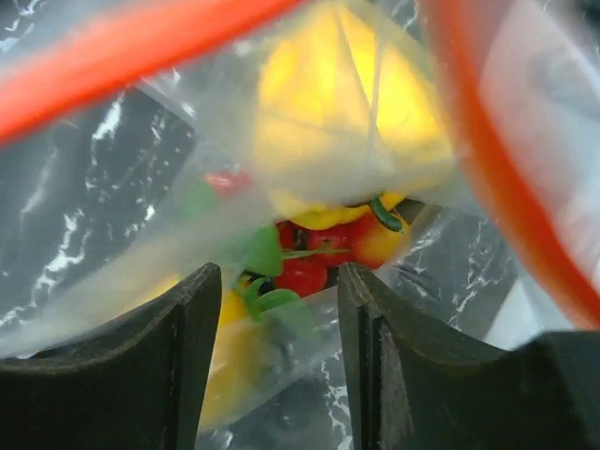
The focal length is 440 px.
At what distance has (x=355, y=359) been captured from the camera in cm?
12.1

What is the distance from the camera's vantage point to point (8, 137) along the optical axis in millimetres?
304

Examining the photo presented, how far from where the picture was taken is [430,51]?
0.691ft

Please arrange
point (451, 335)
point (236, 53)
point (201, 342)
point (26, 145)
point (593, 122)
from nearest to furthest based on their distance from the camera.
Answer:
point (451, 335) → point (201, 342) → point (593, 122) → point (236, 53) → point (26, 145)

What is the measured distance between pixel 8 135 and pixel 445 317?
0.309 metres

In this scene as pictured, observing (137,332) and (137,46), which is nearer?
(137,332)

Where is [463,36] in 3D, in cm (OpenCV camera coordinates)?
(7.8, -9.0, 20.6)

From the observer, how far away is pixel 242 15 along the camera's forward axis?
0.814ft

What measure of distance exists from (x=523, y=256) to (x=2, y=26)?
1.237 ft

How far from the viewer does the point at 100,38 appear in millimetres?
284

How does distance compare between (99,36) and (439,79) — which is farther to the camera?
(99,36)

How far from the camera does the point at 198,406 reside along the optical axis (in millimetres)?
118

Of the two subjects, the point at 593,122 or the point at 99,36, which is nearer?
the point at 593,122

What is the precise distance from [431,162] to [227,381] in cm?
14.6

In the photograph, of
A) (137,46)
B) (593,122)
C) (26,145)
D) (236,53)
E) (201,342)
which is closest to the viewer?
(201,342)

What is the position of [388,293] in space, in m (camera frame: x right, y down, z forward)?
(0.022, 0.017, 0.111)

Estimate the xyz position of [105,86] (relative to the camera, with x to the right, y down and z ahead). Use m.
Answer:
(-0.125, -0.089, 0.279)

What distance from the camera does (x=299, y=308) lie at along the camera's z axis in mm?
210

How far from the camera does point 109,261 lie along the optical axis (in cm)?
26.4

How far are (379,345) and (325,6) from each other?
19.6cm

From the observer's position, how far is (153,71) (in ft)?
0.875

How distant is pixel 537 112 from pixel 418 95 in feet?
0.174

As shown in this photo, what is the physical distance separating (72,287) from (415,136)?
22.2cm
